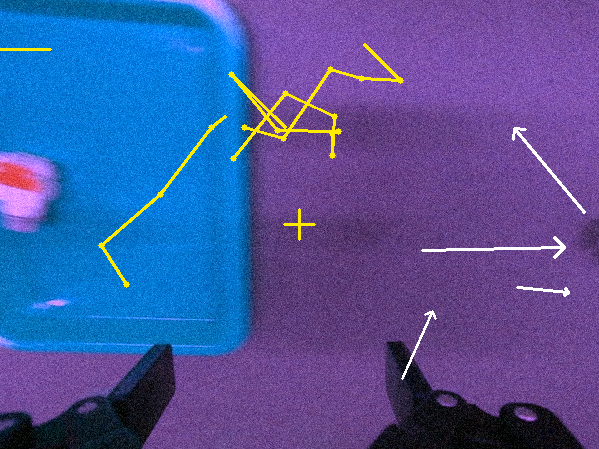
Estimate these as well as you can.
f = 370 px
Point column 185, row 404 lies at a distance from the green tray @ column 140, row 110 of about 36 centimeters.
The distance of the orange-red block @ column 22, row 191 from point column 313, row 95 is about 25 centimeters.
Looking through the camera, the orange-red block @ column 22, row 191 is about 30 centimeters away.
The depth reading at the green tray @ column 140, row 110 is 30 centimeters.
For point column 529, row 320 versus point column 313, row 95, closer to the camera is point column 313, row 95.
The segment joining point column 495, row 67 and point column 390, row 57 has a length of 9 centimeters.
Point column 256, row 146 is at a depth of 32 centimeters.
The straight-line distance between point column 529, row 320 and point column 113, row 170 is 46 centimeters.
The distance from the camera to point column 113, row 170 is 33 centimeters.
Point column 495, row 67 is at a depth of 29 centimeters.
